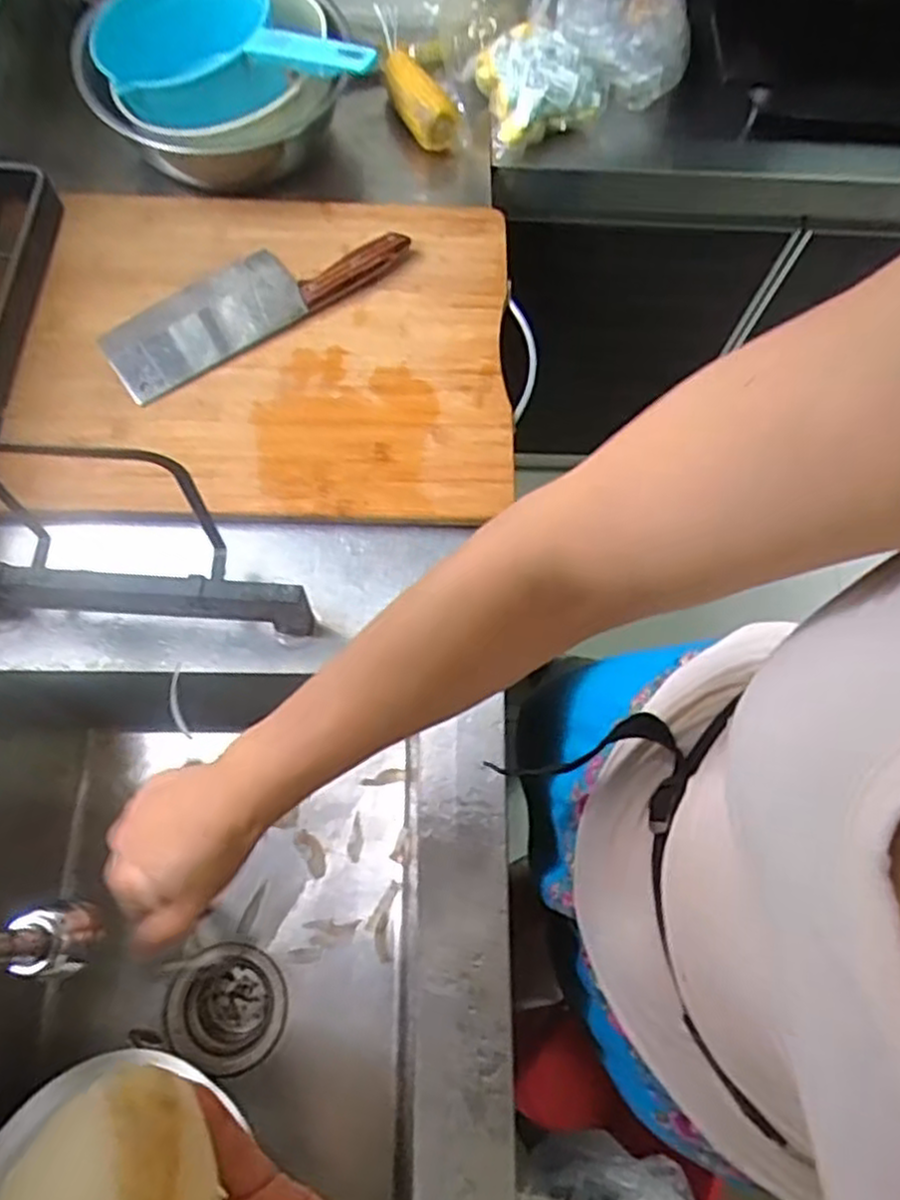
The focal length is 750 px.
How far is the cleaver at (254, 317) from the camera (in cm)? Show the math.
Opposite edges: (120, 382), (397, 232)
Physical size ≈ 29.7 cm
Size in the image = √((397 - 120)² + (382 - 232)²) = 315 px
Depth = focal length × physical size / size in the image = 750 × 29.7 / 315 = 70.7 cm
